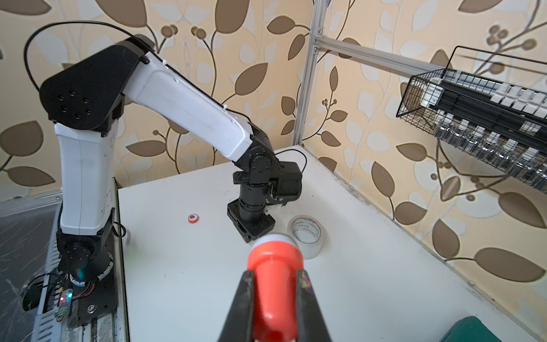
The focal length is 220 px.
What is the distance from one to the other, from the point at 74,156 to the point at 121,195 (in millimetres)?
406

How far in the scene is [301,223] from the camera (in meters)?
0.607

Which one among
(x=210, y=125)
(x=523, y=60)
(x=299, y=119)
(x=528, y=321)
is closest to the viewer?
(x=210, y=125)

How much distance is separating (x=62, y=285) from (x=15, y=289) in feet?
0.304

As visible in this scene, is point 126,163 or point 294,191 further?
point 126,163

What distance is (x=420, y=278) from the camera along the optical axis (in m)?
0.554

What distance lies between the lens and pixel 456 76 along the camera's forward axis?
1.547 feet

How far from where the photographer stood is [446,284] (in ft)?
1.808

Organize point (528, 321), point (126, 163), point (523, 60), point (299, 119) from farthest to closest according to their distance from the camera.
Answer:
1. point (299, 119)
2. point (126, 163)
3. point (528, 321)
4. point (523, 60)

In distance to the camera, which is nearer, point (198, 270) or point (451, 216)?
point (198, 270)

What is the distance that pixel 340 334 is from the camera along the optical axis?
1.452ft

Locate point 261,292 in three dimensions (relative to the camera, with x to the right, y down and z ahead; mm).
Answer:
(-4, 41, 81)

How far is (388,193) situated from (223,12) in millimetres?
734

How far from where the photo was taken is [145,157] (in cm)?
74.1

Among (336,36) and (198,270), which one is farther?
(336,36)

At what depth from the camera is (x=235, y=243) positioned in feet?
1.899

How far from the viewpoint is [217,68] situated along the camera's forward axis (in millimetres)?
709

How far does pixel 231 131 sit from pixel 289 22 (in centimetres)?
58.6

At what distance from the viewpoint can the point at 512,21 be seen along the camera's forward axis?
1.321 feet

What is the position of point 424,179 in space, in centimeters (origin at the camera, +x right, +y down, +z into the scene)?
(42.7, 2.2, 62.2)

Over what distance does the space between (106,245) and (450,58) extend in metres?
0.885

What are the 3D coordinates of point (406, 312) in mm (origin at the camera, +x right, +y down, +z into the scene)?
(291, 286, 489)

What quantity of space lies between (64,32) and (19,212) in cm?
45.1
